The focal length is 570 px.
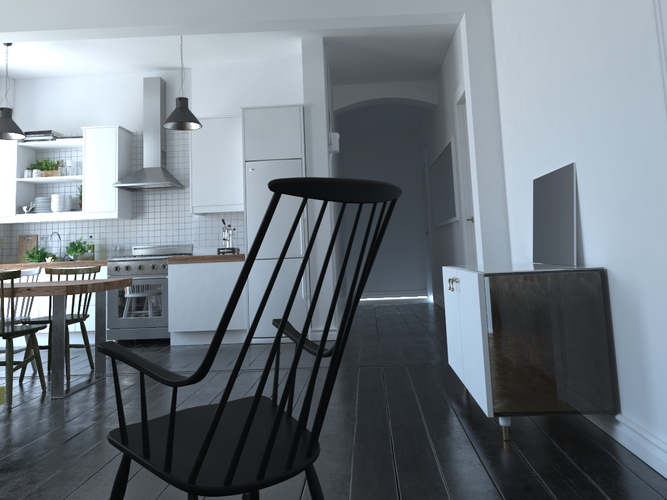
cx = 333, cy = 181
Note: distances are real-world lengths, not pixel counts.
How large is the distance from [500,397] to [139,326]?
177 inches

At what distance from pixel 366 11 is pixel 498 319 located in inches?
169

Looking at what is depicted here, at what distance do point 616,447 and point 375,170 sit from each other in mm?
8402

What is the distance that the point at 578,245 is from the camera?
2.84 m

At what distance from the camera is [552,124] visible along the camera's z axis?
313cm

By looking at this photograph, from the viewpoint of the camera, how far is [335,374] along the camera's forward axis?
58.7 inches

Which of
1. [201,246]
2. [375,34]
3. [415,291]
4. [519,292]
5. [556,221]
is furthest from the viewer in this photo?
[415,291]

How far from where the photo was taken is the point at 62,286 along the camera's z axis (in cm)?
360

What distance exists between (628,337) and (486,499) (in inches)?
35.4

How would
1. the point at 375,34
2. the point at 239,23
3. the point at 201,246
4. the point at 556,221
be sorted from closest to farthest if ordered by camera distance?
the point at 556,221 < the point at 239,23 < the point at 375,34 < the point at 201,246

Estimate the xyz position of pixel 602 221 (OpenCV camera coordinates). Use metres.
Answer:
(1.19, 0.18, 2.53)

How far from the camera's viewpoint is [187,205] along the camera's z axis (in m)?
6.66

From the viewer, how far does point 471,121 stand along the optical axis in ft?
14.3

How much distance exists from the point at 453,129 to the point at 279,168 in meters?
2.08

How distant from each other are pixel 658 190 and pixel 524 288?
217 inches

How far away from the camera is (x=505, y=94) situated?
4.09 m

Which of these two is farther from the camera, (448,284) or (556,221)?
(448,284)

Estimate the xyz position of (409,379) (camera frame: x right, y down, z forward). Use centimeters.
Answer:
(50, 131, 379)

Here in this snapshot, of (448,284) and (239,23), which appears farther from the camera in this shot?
(239,23)

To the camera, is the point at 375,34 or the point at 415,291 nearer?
the point at 375,34

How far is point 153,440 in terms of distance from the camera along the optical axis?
4.99 feet

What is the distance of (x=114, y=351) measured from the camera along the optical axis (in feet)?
4.80

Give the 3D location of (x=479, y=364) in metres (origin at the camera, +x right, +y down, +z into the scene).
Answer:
(0.66, 0.83, 2.59)
